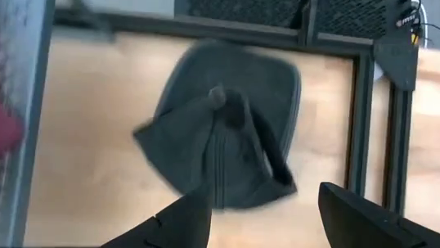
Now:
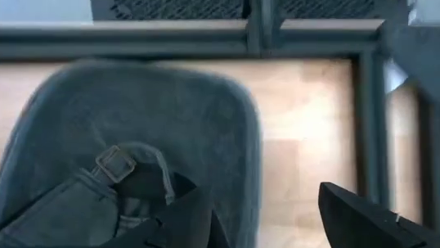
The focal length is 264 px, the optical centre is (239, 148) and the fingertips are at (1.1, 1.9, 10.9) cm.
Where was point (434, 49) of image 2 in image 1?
[402, 59]
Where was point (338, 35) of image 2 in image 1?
[348, 44]
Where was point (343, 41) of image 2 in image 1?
[351, 48]
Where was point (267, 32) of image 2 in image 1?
[309, 38]
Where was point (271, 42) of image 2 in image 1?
[311, 44]
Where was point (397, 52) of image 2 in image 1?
[379, 59]
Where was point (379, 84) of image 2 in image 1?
[368, 76]
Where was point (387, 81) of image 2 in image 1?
[372, 74]
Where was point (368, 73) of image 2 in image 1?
[363, 68]
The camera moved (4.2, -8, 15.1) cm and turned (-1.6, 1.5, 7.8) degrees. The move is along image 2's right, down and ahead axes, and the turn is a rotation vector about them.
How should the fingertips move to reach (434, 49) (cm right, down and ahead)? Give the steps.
In image 1: (402, 59)
Lens distortion: small
With the camera's turn undone = (402, 59) rotated by (1.6, -1.5, -7.8) degrees = (380, 31)
Disparity in x = 380 - 434 = -54 px
Pixels from centre = 380 - 239 = 141 px
Depth = (focal length * move right - pixels from centre * move ahead) / disparity = (264 * 4.2 - 141 * 15.1) / (-54) = (1108.8 - 2129.1) / (-54) = -1020.3 / (-54) = 18.9 cm
Right of the camera ≈ 14.2 cm
Down from the camera ≈ -7.2 cm
Offset = (right, down, depth) - fingertips = (14.2, -7.2, 18.9) - (1.1, 1.9, 10.9) = (13.1, -9.1, 8.0) cm
Between the fingers? no
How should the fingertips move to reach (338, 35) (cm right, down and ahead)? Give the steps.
In image 1: (348, 44)
Lens distortion: small, but the point shifts too little to triangulate reliably
Depth by eye ≈ 19.1 cm
Right of the camera = (x - centre x) * depth / focal length = (338 - 239) * 19.1 / 264 = 7.2 cm
Down from the camera = (y - centre y) * depth / focal length = (35 - 148) * 19.1 / 264 = -8.2 cm
Offset = (right, down, depth) - fingertips = (7.2, -8.2, 19.1) - (1.1, 1.9, 10.9) = (6.1, -10.1, 8.2) cm
Between the fingers? no
